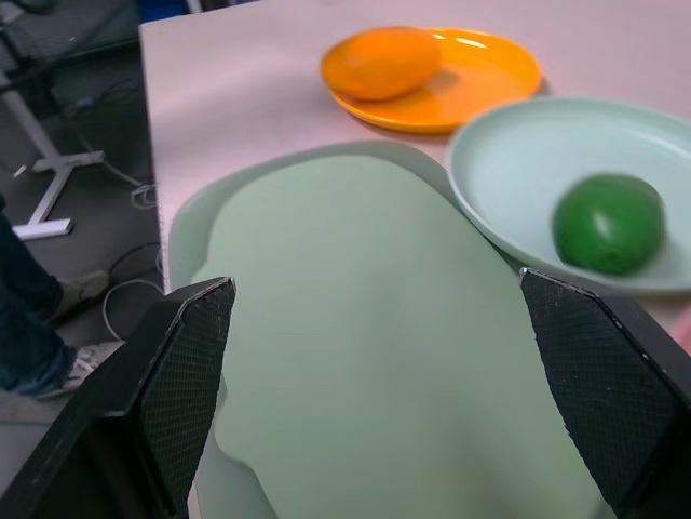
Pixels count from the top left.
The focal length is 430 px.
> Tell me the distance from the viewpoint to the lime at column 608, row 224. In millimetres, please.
206mm
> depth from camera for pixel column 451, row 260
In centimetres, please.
25.5cm
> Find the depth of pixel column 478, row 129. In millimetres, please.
307mm
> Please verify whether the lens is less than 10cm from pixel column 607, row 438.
yep
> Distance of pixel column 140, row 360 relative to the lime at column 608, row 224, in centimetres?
21.6cm
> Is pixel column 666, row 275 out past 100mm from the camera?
yep
